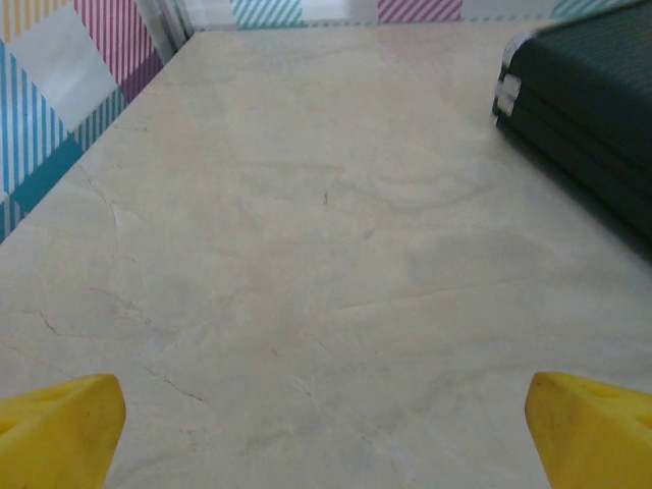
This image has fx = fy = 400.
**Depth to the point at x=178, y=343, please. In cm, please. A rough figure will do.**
21cm

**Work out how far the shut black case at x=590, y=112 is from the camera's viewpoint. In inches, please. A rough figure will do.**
8in

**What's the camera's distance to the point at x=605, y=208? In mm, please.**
207mm

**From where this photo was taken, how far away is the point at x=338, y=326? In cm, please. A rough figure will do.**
20cm

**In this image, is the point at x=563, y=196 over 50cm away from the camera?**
no

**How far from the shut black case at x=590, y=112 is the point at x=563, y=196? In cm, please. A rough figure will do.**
5cm

